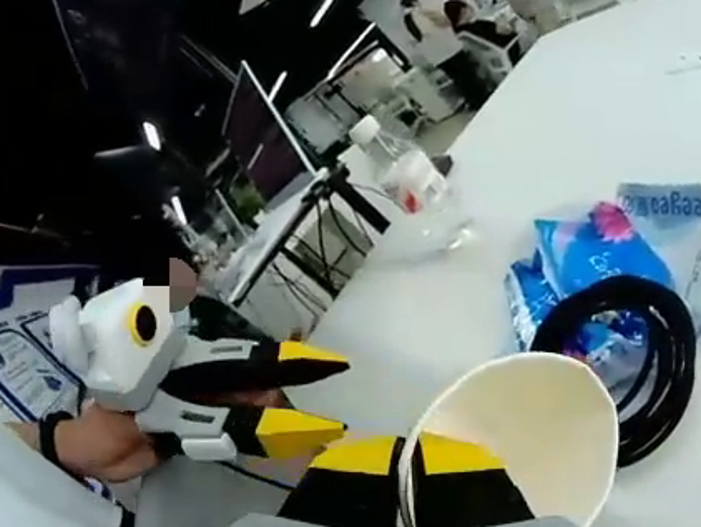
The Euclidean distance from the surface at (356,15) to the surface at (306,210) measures 196 in.
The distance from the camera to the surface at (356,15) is 162 in.
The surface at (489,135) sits 22 in from the camera.
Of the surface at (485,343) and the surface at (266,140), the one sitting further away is the surface at (266,140).
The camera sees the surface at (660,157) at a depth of 8 in.
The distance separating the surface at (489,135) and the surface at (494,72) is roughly 105 in.
